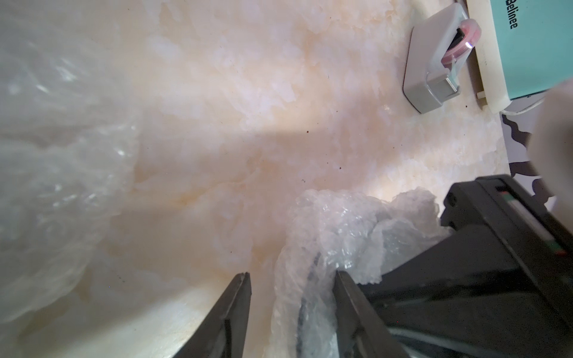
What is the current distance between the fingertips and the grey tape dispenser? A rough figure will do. Estimated at 277 millimetres.
